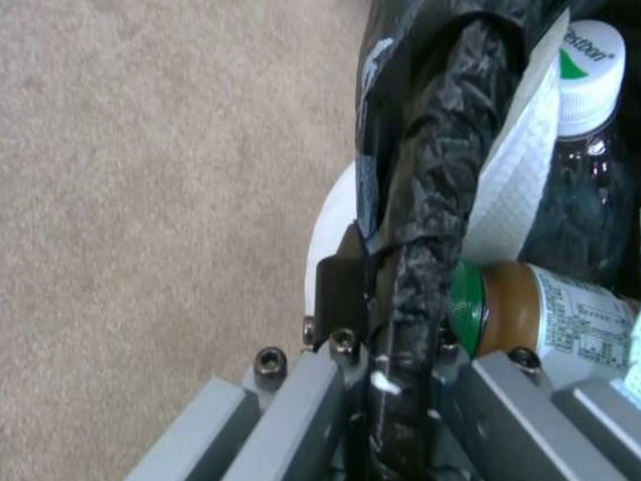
Input: What's the distance to the white tissue located at column 515, row 167 from the camera position? Reply in plain English.
Output: Along the camera's viewing axis, the white tissue located at column 515, row 167 is 4.9 inches out.
Input: Determine whether point column 163, row 390 is positioned farther from the camera than point column 565, row 321. Reply YES or NO.
Output: YES.
Input: Let me know the depth of point column 83, row 216. Reply in plain English.
Output: The range from the camera to point column 83, row 216 is 17.6 inches.
Input: Camera-to-point column 246, row 221 range? Reply in plain English.
Output: From the viewpoint of this photo, point column 246, row 221 is 20.6 inches away.
Input: I'd like the distance from the camera to point column 32, row 124. Reply in plain English.
Output: Along the camera's viewing axis, point column 32, row 124 is 17.9 inches out.
Input: I want to know how far point column 567, row 357 is from the camera. Reply in plain English.
Output: In this image, the depth of point column 567, row 357 is roughly 5.4 inches.
Input: What is the Euclidean distance between point column 163, row 390 and the white tissue located at column 515, row 167? Reply in plain English.
Output: Straight-line distance, point column 163, row 390 to the white tissue located at column 515, row 167: 16.2 inches.
